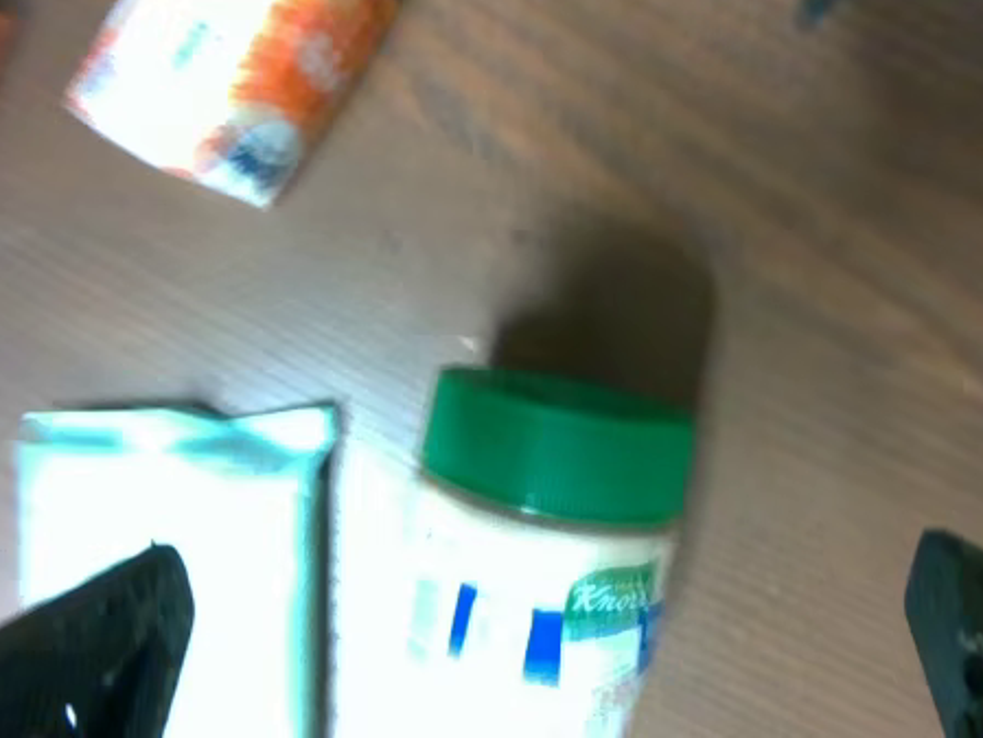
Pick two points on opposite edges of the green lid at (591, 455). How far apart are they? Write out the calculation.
Actual size ≈ 6.2 cm
Edges: (429, 421), (686, 475)
Size in the image = √((686 − 429)² + (475 − 421)²) = 263 px
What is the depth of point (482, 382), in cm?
17.0
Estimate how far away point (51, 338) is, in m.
0.220
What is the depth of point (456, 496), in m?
0.155
